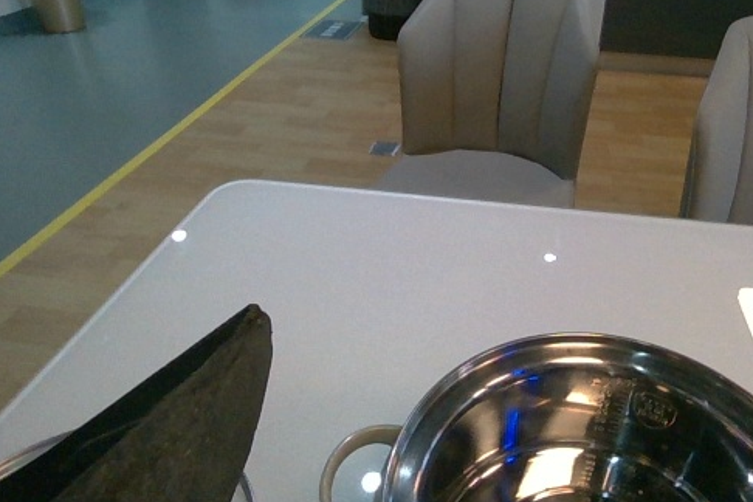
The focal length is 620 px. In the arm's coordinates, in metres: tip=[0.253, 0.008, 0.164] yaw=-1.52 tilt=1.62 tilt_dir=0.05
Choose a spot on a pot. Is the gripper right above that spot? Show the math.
Pot: pixel (566, 448)
Where the gripper would land: below the picture
Gap right in the picture ≈ 0.067 m
Gap up in the picture ≈ 0.210 m
Picture right, in the arm's axes = (cos(yaw), sin(yaw)) = (cos(-1.52), sin(-1.52)) = (0.051, -0.999)
Picture up, in the arm's axes = (-sin(yaw), cos(yaw)) = (0.999, 0.051)
Move = gap right × picture right + gap up × picture up = 0.067 × (0.051, -0.999) + 0.210 × (0.999, 0.051) = (0.213, -0.056) m
Target = tip + move = (0.253, 0.008) + (0.213, -0.056) = (0.466, -0.048) m
Length of the move = √(0.213² + (-0.056)²) = 0.220 m
Lined up (within 0.02 m)? 0.220 ≥ 0.02, so no
